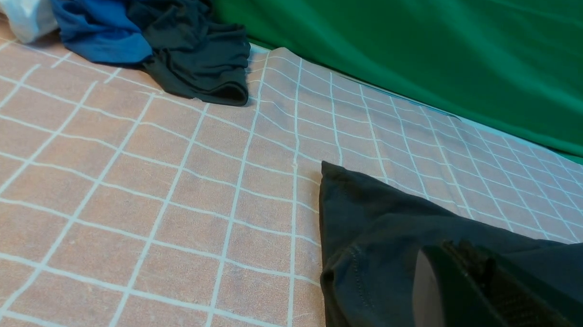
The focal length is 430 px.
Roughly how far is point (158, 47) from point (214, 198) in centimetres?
20.0

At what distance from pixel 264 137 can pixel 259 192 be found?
0.09 m

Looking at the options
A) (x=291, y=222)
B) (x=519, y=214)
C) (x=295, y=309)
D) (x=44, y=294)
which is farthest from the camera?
(x=519, y=214)

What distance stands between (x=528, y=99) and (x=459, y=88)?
106 mm

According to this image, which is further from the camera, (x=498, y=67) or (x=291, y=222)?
(x=498, y=67)

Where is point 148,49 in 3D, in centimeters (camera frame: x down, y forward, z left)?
(-11.4, 43.3, 14.2)

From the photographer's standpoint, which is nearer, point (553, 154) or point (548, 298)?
point (548, 298)

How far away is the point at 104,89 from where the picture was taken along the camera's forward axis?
1.262ft

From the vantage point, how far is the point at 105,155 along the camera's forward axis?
318 millimetres

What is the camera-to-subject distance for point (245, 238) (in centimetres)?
30.2

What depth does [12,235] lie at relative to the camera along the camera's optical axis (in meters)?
0.24

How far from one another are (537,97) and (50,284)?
2.209 ft

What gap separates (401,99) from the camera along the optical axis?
641 millimetres

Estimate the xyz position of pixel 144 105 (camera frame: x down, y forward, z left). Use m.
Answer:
(-0.052, 0.385, 0.131)

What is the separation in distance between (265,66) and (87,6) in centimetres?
21.2

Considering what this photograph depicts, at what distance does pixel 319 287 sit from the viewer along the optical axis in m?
0.29

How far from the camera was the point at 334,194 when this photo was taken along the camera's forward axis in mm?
373

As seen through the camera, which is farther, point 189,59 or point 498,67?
point 498,67

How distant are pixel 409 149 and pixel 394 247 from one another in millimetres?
212

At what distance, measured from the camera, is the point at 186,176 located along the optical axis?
1.090 feet

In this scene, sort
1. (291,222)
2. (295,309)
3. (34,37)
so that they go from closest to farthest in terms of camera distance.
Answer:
(295,309) < (291,222) < (34,37)

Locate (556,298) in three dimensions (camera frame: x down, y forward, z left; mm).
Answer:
(29, 92, -56)

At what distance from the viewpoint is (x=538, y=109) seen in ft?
2.17
